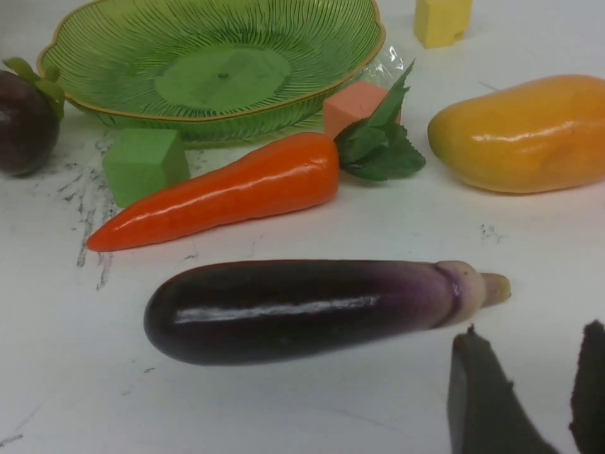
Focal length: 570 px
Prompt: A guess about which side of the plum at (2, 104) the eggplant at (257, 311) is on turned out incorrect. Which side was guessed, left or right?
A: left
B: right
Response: A

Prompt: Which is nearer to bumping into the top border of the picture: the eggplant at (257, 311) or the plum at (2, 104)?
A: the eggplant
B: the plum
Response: B

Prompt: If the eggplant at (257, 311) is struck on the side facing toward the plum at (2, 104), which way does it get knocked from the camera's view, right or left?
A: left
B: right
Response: B

